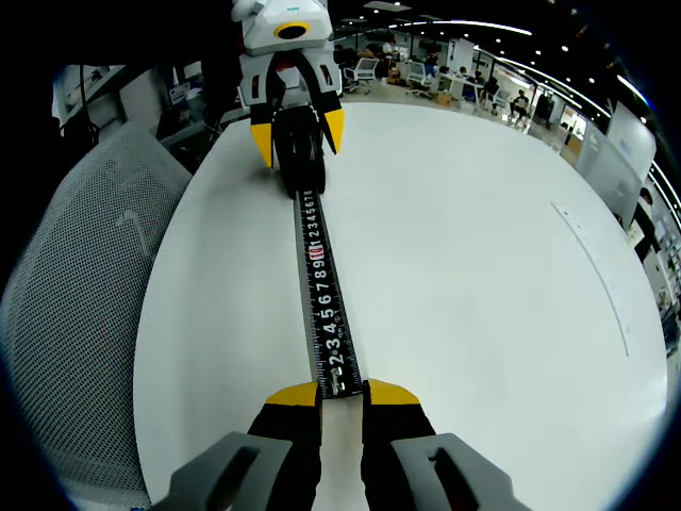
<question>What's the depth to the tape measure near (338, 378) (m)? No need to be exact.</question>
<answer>roughly 0.12 m</answer>
